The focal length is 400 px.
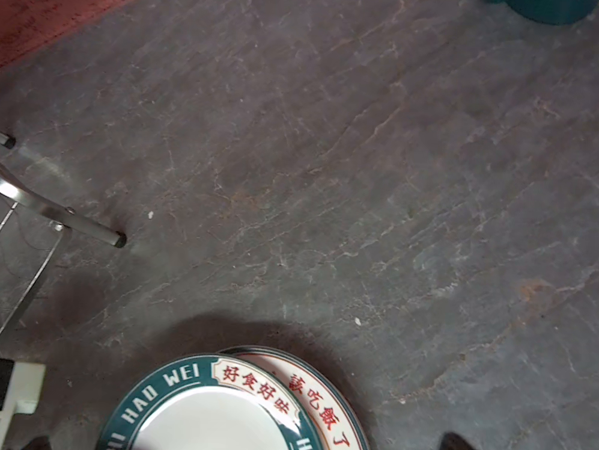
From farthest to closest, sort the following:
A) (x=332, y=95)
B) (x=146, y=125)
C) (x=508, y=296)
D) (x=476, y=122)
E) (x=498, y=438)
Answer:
1. (x=146, y=125)
2. (x=332, y=95)
3. (x=476, y=122)
4. (x=508, y=296)
5. (x=498, y=438)

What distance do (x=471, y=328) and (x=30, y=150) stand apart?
52.0 cm

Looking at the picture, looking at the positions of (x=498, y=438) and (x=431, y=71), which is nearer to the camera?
(x=498, y=438)

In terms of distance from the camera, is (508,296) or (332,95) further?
(332,95)

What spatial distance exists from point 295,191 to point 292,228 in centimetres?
3.5

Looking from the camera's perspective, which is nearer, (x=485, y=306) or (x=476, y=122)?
(x=485, y=306)

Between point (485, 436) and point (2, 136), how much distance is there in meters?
0.601

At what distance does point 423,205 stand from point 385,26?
0.577 ft

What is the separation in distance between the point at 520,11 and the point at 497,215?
172 millimetres

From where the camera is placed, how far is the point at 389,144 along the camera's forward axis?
1.270ft

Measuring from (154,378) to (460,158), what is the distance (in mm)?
310

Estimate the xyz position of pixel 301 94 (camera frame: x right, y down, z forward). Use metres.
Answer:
(-0.001, -0.123, 0.418)

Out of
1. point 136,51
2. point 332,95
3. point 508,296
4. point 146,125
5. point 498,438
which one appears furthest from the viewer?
point 136,51

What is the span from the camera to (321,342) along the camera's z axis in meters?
0.350

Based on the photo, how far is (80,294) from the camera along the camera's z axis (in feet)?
1.335

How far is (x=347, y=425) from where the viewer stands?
1.002 feet

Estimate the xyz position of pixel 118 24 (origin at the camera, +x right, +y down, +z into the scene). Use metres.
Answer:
(-0.235, -0.241, 0.497)

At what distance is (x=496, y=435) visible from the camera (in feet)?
1.029

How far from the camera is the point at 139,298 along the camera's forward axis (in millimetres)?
393

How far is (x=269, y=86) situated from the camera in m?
0.428

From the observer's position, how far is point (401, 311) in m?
0.347

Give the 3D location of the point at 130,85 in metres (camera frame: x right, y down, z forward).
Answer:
(-0.205, -0.157, 0.467)

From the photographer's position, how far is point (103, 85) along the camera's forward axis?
477 millimetres
